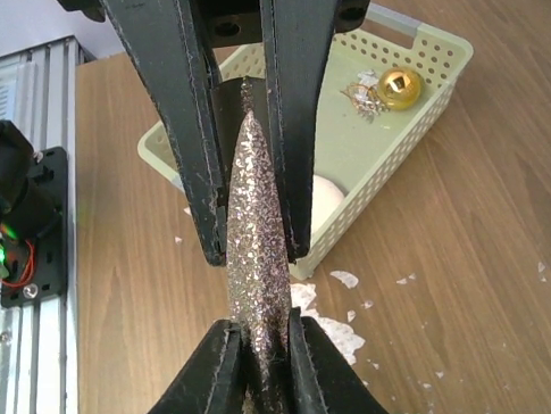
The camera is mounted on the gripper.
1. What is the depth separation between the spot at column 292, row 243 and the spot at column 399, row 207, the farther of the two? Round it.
around 35 cm
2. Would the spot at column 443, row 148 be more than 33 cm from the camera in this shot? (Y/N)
Y
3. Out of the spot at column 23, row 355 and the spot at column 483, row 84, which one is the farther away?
the spot at column 483, row 84
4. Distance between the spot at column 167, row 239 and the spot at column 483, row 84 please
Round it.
around 40 cm
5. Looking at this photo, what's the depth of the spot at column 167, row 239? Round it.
around 48 cm
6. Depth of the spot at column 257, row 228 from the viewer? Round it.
around 9 cm
